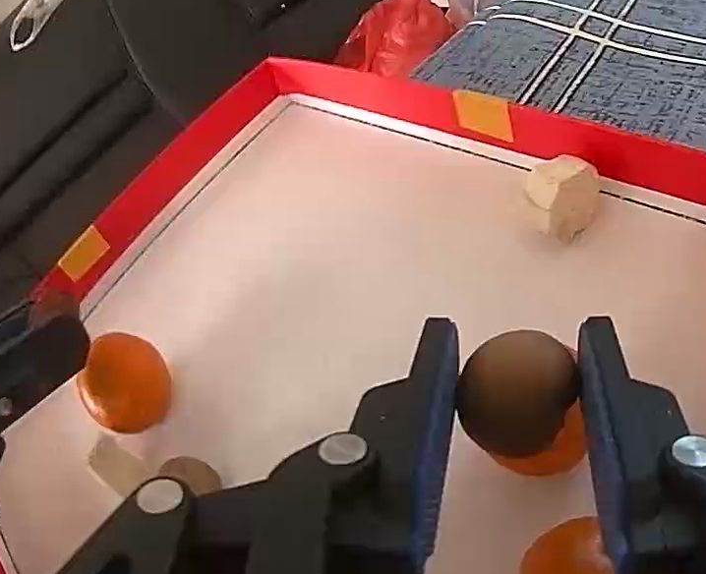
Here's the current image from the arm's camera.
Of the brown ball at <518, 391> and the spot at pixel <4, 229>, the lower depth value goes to the brown ball at <518, 391>.
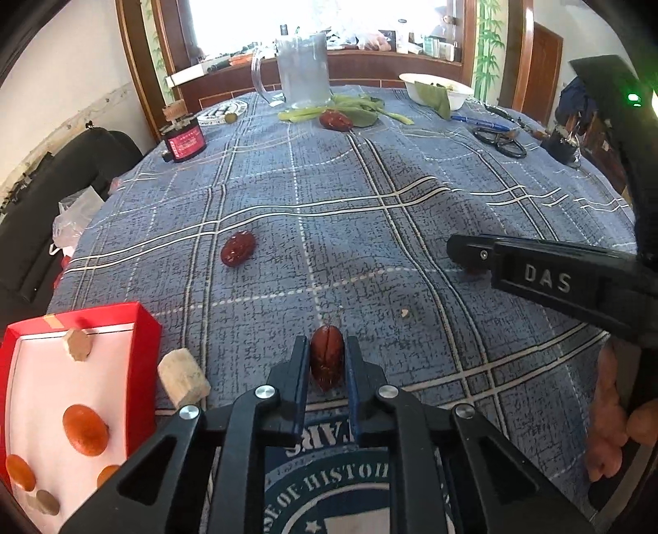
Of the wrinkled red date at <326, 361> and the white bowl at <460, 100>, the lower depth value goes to the wrinkled red date.
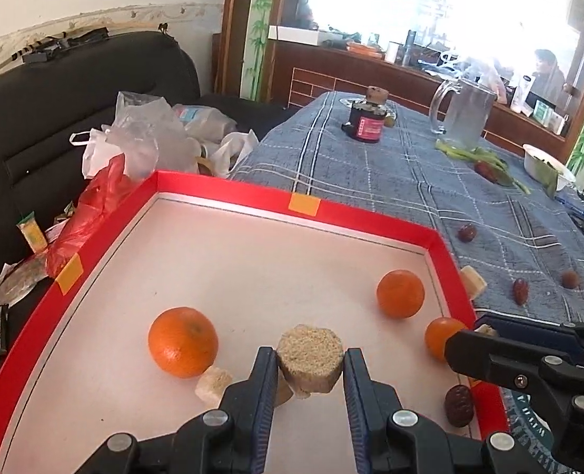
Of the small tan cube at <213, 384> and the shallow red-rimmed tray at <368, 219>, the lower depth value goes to the small tan cube.
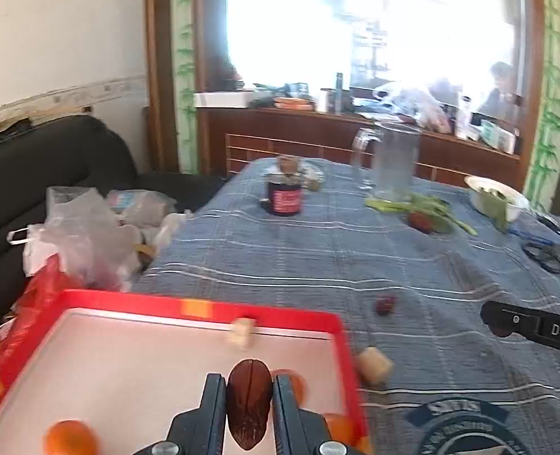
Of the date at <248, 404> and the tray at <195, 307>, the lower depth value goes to the date.
